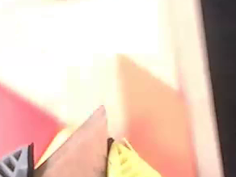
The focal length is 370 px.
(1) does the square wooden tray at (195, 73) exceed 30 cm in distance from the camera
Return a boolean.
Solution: False
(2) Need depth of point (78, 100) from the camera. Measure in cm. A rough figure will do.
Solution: 15 cm.
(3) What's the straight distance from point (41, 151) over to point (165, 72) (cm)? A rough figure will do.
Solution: 6 cm.
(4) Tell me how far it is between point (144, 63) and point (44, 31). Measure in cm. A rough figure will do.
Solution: 4 cm.
